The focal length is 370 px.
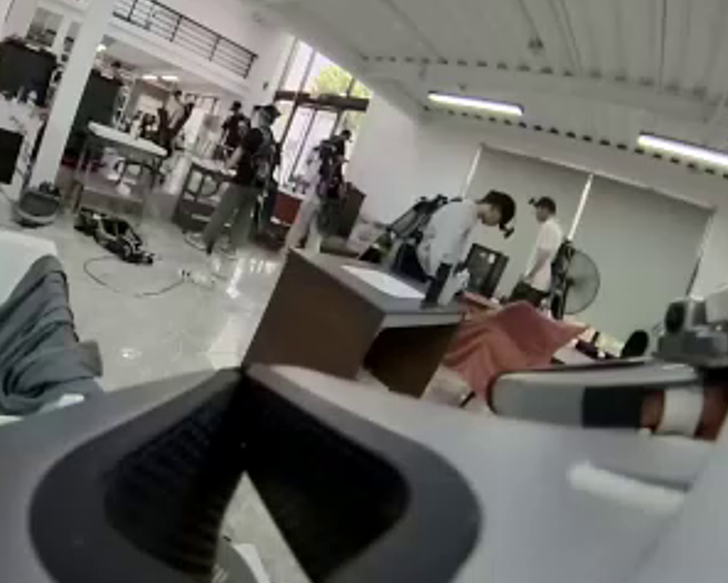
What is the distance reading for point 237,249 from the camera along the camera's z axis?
145.69 inches

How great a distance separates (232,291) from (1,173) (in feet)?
6.485

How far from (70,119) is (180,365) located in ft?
7.743

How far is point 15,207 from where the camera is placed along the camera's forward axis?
5.838 ft

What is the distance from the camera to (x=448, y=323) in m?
1.799

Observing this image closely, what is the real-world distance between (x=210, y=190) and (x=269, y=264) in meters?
1.047

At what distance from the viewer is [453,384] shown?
2.991 meters

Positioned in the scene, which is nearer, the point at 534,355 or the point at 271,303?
the point at 271,303

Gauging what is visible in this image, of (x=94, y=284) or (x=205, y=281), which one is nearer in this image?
(x=94, y=284)

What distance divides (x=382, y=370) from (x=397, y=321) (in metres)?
0.778

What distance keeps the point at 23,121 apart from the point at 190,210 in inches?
76.50

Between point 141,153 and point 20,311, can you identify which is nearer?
point 20,311

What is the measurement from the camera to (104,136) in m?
2.381

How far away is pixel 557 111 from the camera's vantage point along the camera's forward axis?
4222mm

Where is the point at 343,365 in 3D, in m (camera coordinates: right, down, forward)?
(-0.061, 0.234, 1.228)

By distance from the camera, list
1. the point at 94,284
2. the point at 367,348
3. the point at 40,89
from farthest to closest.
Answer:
the point at 40,89
the point at 94,284
the point at 367,348

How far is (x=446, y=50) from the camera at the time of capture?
3.578 metres

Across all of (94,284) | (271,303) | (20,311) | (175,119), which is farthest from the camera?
(175,119)

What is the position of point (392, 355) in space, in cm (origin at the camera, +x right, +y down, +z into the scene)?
(14.2, 31.5, 194.7)

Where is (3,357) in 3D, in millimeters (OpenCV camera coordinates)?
(-629, 171, 485)

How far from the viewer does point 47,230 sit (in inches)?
74.97

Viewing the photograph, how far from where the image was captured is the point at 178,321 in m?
1.910

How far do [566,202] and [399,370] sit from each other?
14.443 feet
